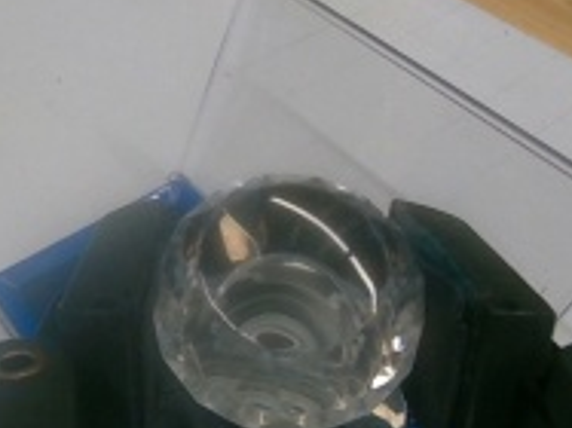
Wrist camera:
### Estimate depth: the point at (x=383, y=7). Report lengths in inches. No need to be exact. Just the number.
15

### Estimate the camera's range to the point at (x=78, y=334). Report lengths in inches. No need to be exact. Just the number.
3

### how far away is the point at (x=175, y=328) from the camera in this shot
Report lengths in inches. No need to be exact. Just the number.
3

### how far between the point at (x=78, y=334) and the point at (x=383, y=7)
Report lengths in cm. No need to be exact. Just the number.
34

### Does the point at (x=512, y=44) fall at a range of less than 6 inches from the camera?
No.

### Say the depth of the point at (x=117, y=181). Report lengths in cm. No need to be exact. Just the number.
27

